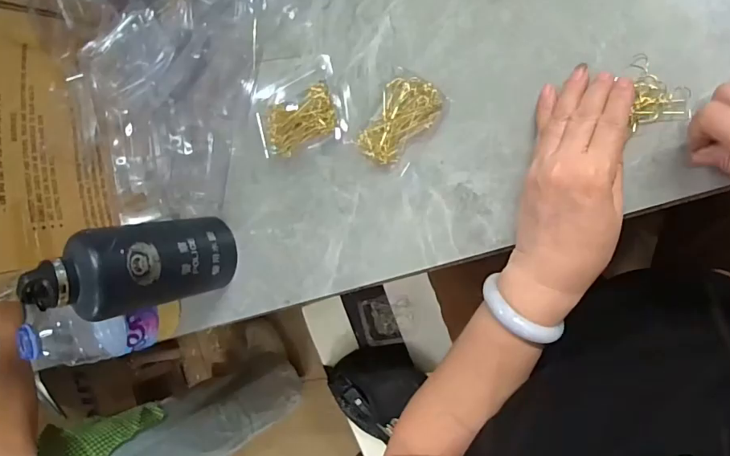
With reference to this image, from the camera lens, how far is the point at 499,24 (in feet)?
1.117

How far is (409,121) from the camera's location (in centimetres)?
36.8

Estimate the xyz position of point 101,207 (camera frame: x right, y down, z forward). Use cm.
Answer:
(-28.4, -2.2, 47.1)

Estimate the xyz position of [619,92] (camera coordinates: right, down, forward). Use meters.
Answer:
(0.161, -0.091, 0.283)

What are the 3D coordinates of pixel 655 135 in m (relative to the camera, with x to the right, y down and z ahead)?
(0.196, -0.067, 0.294)

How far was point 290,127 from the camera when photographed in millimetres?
418

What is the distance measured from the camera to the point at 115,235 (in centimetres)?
35.8

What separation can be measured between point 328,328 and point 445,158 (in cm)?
46.4

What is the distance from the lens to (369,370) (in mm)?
703

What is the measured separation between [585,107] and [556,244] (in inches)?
3.68

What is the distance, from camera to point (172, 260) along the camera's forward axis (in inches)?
15.59

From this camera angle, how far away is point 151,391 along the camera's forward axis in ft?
4.563

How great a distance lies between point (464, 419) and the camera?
1.039ft

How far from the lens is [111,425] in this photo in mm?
763
